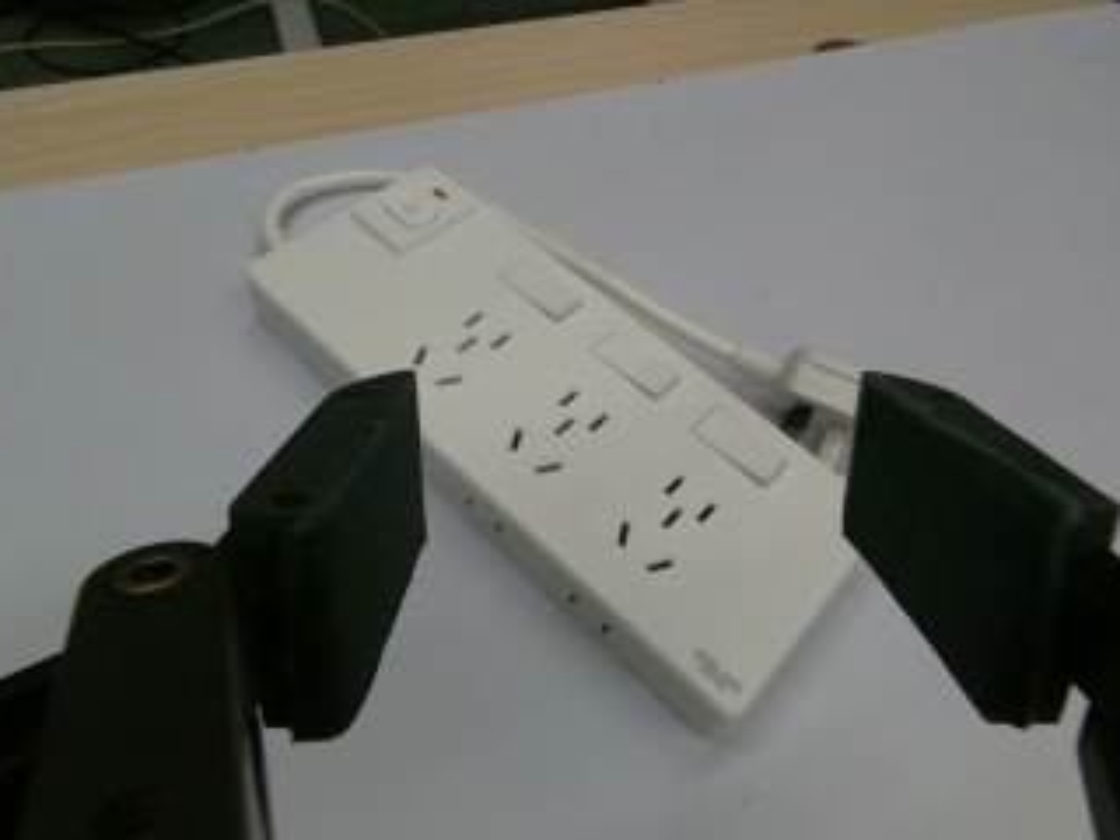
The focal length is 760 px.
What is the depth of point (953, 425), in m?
0.088
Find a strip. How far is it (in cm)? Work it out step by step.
Position in the image: (547, 435)
Endpoints: (329, 219), (803, 634)
Span in the image = sqrt((803 - 329)^2 + (634 - 219)^2) = 630 px
Real span: about 21.5 cm
Distance = focal length * real span / span in the image = 760 * 21.5 / 630 = 25.9 cm
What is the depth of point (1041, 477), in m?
0.077
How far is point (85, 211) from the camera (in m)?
0.299
